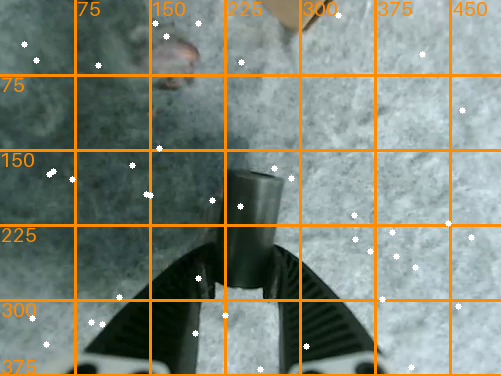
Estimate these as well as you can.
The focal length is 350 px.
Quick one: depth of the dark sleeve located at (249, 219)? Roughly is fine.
0.11 meters
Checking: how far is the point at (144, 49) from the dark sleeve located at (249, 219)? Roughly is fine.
0.08 meters
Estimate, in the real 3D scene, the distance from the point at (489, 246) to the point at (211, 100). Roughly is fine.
0.15 meters
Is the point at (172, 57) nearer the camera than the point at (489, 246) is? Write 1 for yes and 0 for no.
1
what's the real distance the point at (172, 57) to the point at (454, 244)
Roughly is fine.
0.15 meters
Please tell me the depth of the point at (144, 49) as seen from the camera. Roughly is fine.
0.13 meters
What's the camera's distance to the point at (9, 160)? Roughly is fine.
0.12 meters
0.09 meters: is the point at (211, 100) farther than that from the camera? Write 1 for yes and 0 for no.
1
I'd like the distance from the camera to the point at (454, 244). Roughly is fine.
0.16 meters
